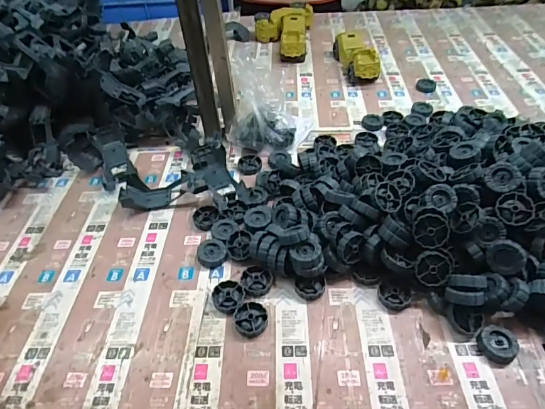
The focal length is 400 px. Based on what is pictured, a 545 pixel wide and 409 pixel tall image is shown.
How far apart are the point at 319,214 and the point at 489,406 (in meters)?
0.280

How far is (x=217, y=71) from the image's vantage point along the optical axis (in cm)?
61.2

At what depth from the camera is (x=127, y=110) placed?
0.712 metres

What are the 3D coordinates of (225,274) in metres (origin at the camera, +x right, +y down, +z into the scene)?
(-0.061, 0.090, 0.511)

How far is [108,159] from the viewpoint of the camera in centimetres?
69.5

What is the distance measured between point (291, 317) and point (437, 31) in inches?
34.81

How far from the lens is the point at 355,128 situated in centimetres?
72.7

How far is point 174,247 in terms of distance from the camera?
1.801 feet

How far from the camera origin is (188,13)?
562 mm

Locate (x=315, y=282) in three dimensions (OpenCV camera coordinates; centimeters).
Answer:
(5.4, 9.7, 49.3)

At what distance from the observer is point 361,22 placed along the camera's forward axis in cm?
106.6

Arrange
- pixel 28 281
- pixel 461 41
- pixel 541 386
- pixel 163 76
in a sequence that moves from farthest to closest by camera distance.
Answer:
1. pixel 461 41
2. pixel 163 76
3. pixel 28 281
4. pixel 541 386

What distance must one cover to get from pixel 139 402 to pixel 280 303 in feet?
0.602

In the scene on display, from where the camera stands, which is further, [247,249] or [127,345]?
[247,249]

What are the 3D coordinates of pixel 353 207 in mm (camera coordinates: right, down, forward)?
(102, 4, 497)

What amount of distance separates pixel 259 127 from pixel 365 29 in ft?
1.862

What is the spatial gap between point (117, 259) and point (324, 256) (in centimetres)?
28.4

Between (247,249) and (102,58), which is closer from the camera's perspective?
(247,249)

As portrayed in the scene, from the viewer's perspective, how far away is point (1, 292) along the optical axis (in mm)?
522

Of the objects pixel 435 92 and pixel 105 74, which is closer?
pixel 105 74

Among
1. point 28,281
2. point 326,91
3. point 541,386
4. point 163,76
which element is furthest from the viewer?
point 326,91

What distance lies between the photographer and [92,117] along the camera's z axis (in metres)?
0.743

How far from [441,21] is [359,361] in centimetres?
96.8
